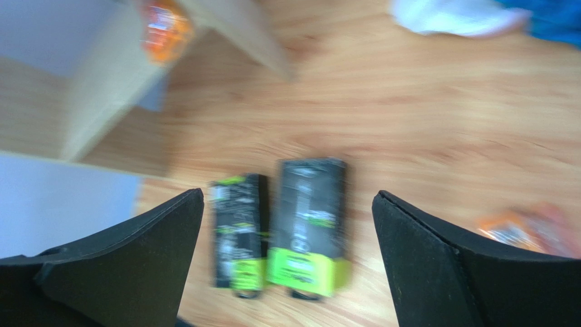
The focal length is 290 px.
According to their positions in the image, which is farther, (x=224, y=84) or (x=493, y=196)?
(x=224, y=84)

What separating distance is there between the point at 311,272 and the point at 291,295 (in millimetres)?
64

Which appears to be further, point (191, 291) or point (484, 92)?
point (191, 291)

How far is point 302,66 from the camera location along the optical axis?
0.54 meters

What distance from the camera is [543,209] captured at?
31.7cm

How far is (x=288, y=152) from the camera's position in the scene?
1.701 ft

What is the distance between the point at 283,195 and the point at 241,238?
10.5cm

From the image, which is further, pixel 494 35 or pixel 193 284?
pixel 193 284

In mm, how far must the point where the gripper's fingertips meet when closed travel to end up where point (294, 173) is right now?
290

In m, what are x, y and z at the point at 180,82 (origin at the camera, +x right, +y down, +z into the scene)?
(-0.270, -0.202, 0.743)

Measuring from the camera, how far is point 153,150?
27.43 inches

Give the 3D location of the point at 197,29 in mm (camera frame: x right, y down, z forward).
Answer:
(-117, -175, 382)

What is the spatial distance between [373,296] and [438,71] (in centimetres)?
32.1

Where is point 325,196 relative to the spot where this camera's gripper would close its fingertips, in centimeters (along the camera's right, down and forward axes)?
(5.4, 3.0, 25.5)

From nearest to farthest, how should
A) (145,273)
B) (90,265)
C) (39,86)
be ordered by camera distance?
(90,265), (145,273), (39,86)

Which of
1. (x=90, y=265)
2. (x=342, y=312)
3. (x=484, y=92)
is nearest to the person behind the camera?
(x=90, y=265)

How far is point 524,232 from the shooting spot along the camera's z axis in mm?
306

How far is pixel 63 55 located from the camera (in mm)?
647

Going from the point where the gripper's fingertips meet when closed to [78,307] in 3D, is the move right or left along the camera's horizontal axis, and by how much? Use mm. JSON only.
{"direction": "left", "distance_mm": 46}

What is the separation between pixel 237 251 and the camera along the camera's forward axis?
472 mm

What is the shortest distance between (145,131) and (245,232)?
410mm

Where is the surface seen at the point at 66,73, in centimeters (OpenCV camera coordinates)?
(-45.5, -18.3, 59.7)

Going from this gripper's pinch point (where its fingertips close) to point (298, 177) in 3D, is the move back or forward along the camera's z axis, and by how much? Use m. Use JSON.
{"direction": "forward", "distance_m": 0.284}

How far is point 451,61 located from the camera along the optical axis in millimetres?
398

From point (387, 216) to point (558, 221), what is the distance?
1.015 feet

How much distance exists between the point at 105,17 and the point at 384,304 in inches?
33.50

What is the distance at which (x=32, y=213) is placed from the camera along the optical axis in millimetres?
628
